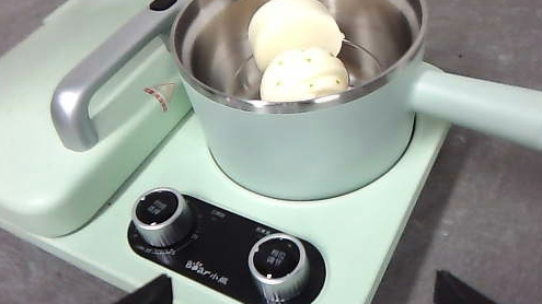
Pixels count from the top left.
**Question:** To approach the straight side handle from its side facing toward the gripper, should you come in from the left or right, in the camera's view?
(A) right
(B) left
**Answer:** (B)

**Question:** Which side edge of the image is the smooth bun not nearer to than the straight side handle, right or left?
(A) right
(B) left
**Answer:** (A)

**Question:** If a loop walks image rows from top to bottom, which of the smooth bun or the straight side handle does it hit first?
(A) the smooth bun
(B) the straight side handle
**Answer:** (A)

